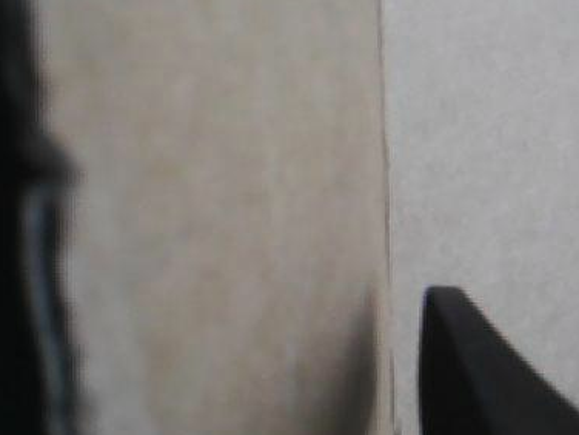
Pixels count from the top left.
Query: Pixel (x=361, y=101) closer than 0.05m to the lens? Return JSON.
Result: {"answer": false}
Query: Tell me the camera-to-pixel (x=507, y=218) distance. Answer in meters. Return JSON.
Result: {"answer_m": 0.162}
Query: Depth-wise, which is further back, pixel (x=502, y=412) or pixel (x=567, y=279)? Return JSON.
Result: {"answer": "pixel (x=567, y=279)"}
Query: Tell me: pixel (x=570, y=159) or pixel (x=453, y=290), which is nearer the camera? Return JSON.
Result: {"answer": "pixel (x=453, y=290)"}
